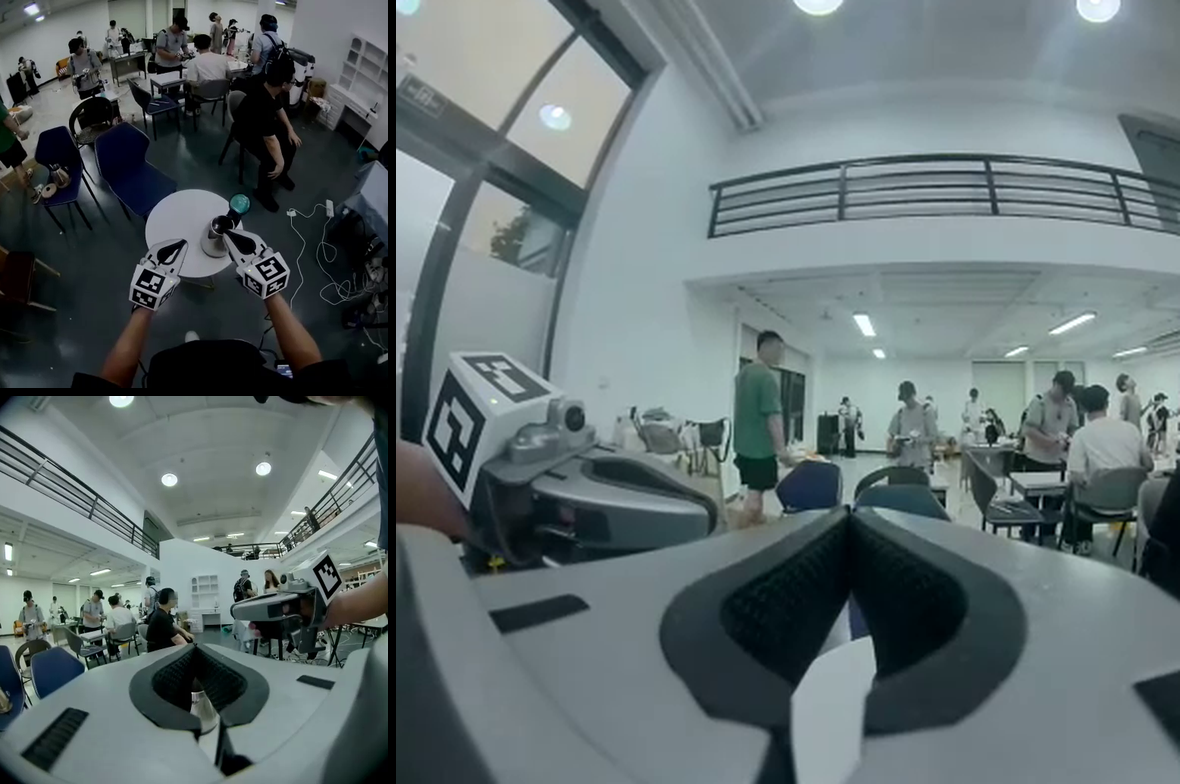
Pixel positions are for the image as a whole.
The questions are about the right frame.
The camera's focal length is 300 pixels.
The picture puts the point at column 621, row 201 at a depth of 2.3 metres.
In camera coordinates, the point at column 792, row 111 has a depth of 3.1 metres.
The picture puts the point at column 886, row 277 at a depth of 3.2 metres.
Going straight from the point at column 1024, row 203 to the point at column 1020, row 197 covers 0.1 metres.
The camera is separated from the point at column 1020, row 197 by 2.0 metres.
